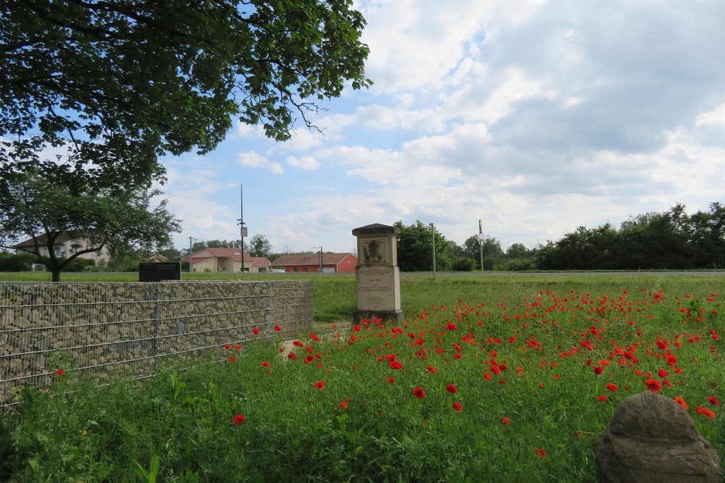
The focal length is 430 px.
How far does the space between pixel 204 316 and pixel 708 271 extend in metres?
32.5

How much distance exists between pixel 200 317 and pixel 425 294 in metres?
10.3

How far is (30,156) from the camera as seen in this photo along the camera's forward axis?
29.0 ft

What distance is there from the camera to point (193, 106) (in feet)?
25.5

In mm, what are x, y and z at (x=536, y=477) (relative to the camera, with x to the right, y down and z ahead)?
(973, 1324, 2418)

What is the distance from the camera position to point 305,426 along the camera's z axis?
2.92m

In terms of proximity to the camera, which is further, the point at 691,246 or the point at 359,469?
the point at 691,246

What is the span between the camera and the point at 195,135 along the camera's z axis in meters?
8.32

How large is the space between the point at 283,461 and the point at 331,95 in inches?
267

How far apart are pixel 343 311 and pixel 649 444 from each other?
10785mm

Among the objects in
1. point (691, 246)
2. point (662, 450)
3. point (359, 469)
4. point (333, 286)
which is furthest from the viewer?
point (691, 246)

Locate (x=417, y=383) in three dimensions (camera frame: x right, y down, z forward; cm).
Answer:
(47, 120, 366)

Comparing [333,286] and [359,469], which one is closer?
[359,469]

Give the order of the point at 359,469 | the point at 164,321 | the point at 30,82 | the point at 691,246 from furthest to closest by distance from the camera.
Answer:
the point at 691,246 > the point at 30,82 > the point at 164,321 > the point at 359,469

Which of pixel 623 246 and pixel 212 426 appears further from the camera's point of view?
pixel 623 246

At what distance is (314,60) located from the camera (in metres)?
7.27

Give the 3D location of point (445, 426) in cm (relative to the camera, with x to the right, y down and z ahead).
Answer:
(56, 126, 293)

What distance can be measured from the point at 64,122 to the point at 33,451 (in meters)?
7.63

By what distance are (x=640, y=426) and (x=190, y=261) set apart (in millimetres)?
65052

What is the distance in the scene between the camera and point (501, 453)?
265cm

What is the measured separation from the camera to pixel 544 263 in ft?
145

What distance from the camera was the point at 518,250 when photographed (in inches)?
3078

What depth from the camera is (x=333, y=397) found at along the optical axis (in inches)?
136
